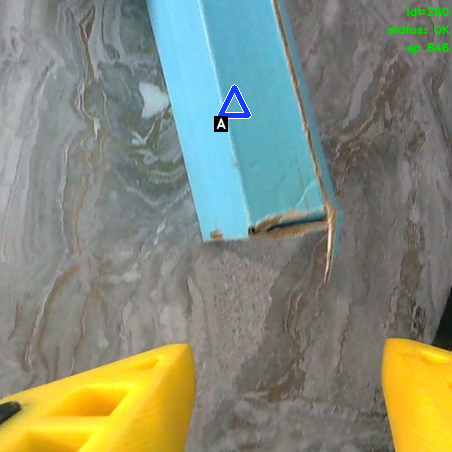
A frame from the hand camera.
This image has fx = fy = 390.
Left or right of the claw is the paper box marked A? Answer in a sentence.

I'd say left.

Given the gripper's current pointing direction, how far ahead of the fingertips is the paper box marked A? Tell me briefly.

5.0 cm.

